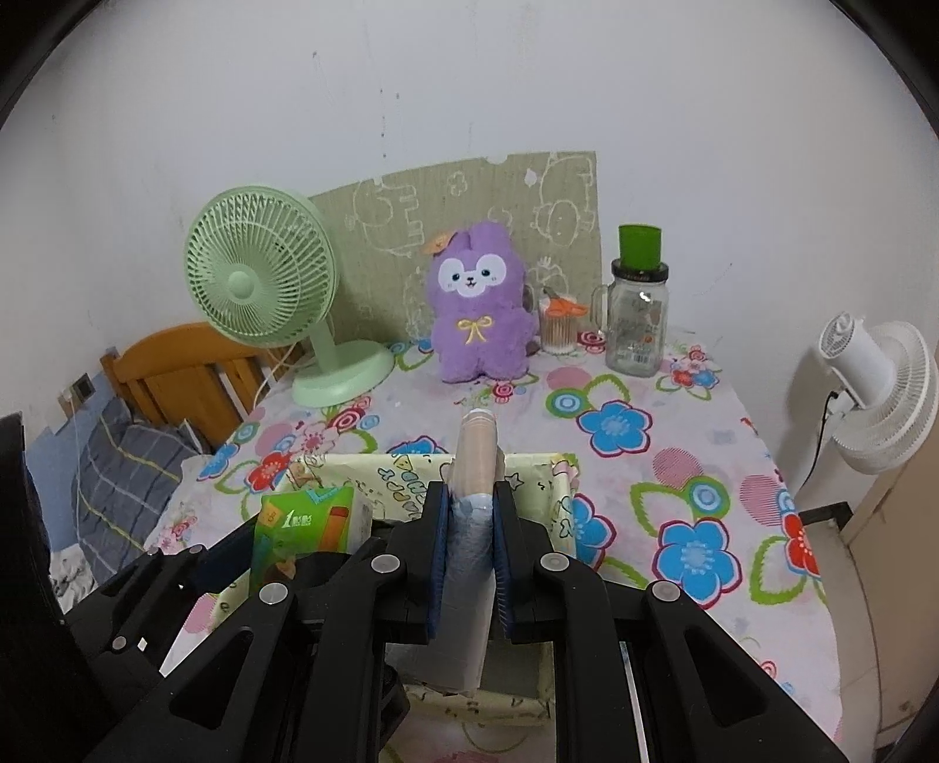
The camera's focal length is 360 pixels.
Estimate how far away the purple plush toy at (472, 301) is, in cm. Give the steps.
True size ~ 12.0 cm
Edges: (431, 305), (522, 298)
Size in the image = sqrt((522 - 431)**2 + (305 - 298)**2) = 91 px
Distance from the camera = focal length * true size / size in the image = 360 * 12.0 / 91 = 47.5 cm
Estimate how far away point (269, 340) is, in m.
0.406
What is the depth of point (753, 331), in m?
0.484
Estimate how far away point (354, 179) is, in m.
0.462
